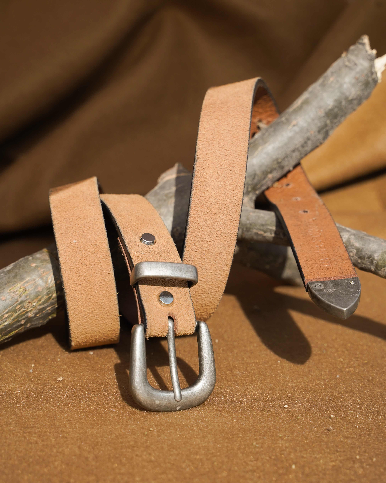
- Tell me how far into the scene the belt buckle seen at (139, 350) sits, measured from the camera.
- about 14.9 inches
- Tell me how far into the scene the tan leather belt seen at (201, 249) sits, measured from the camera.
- about 17.5 inches
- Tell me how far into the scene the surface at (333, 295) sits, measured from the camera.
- about 16.1 inches
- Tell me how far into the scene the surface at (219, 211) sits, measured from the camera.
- about 17.8 inches
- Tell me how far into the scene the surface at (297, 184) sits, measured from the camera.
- about 21.8 inches
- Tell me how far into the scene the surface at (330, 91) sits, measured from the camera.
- about 22.1 inches
